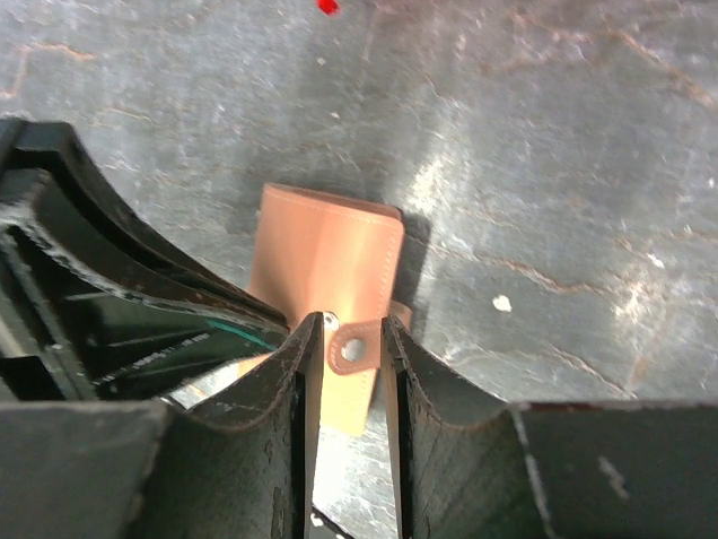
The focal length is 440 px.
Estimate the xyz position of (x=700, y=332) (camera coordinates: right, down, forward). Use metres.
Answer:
(0.119, 0.022, 0.153)

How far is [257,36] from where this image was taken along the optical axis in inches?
8.63

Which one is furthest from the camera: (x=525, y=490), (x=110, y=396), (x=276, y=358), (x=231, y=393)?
(x=110, y=396)

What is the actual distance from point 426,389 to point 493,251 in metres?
0.109

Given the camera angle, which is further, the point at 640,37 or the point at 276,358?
the point at 640,37

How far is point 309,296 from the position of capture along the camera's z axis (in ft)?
0.666

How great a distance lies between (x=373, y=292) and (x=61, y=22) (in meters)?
0.283

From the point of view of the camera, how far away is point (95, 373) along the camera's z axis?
0.524 ft

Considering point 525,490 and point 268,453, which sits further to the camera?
point 268,453

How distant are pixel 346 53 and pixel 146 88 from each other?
13.4 centimetres

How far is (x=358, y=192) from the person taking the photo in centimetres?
20.5

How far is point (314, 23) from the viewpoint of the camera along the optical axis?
204mm

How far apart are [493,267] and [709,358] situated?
0.260ft

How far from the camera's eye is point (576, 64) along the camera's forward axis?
159mm

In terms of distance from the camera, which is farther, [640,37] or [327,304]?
[327,304]

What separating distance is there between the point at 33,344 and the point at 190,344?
0.057 metres

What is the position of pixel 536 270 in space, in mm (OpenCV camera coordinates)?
(70, 0, 174)

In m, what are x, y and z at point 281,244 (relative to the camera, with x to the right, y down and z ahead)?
(-0.036, -0.012, 0.207)

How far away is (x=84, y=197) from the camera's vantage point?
0.463 ft

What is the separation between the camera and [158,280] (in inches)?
6.18

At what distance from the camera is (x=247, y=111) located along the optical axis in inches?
8.96

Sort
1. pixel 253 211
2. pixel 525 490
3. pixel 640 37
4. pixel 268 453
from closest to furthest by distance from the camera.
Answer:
pixel 525 490 → pixel 268 453 → pixel 640 37 → pixel 253 211

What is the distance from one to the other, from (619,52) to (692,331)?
10.1 cm
